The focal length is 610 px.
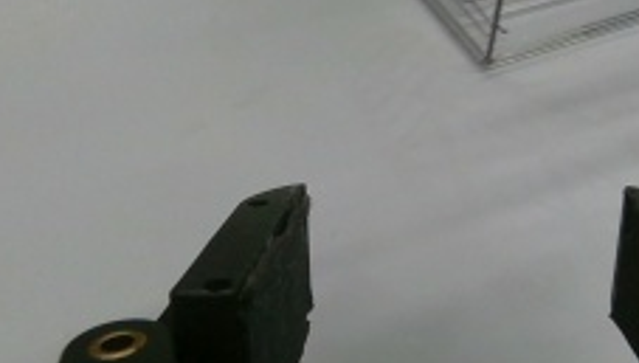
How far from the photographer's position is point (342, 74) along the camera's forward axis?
0.196m

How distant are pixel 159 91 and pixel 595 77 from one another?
13.9cm

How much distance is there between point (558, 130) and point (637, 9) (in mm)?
76

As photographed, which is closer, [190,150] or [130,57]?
[190,150]

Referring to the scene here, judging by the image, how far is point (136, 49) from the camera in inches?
8.12

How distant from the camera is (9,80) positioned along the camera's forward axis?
199mm

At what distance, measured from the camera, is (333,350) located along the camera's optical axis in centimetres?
13.9

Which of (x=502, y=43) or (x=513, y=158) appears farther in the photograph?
(x=502, y=43)

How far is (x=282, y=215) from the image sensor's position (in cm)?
9.0

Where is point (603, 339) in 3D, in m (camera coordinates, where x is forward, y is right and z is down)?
(0.136, 0.067, 0.037)

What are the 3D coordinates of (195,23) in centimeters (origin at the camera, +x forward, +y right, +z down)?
(21.4, -4.0, -5.3)

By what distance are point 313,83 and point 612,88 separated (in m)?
0.096

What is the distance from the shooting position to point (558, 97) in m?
0.187

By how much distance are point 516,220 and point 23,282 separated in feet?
0.402

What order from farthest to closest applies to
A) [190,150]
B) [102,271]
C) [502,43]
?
1. [502,43]
2. [190,150]
3. [102,271]

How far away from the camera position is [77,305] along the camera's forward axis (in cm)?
15.0

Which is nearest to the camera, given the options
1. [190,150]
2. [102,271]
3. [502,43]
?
[102,271]

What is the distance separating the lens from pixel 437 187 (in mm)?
166

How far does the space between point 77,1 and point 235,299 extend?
0.185 meters

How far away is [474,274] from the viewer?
0.149 m

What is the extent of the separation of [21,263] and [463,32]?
14.6cm

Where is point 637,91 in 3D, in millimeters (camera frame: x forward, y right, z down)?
(187, 103, -30)

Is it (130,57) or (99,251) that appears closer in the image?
(99,251)
